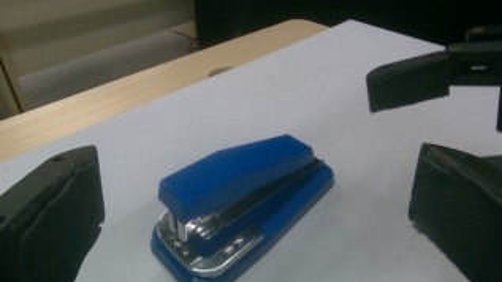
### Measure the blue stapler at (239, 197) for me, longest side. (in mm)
Maybe 113 mm.

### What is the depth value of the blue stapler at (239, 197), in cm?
About 19.0 cm.

